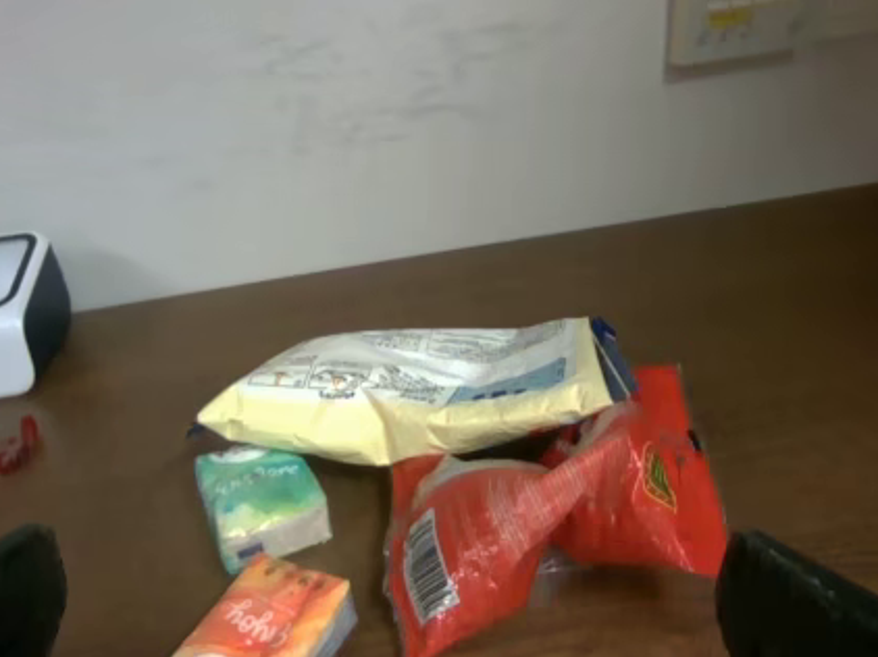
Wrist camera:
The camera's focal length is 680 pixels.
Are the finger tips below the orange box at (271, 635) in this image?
no
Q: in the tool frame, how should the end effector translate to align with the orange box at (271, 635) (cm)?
4.5 centimeters left, 14.9 centimeters down
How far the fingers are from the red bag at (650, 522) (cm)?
19.1 centimeters
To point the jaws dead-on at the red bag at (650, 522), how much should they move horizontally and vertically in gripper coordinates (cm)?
9.8 centimeters right, 10.5 centimeters down
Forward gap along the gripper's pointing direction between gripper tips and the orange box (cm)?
11.2 centimeters
